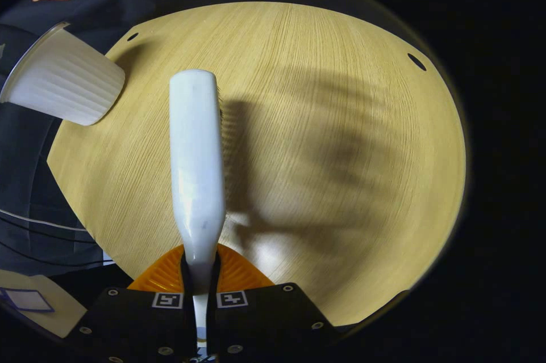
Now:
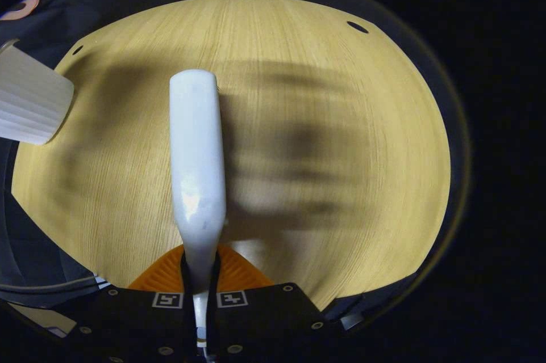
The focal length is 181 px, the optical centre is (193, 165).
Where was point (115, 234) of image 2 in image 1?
[140, 223]
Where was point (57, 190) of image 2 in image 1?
[92, 171]
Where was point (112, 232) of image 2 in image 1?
[138, 221]
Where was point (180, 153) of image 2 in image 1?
moved
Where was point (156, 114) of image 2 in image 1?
hidden
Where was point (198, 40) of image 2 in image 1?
[256, 44]
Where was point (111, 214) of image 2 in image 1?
[141, 204]
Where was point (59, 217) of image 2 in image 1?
[90, 196]
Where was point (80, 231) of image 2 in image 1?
[107, 213]
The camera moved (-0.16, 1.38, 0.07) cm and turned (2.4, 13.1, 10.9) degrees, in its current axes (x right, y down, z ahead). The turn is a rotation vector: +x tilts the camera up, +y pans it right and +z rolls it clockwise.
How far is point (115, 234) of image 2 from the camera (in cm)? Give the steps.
Same point in image 1: (140, 223)
Lens distortion: too large to triangulate
Depth ≈ 18.4 cm
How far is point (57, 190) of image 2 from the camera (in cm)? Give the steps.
Same point in image 1: (92, 171)
Lens distortion: too large to triangulate
Depth ≈ 23.0 cm
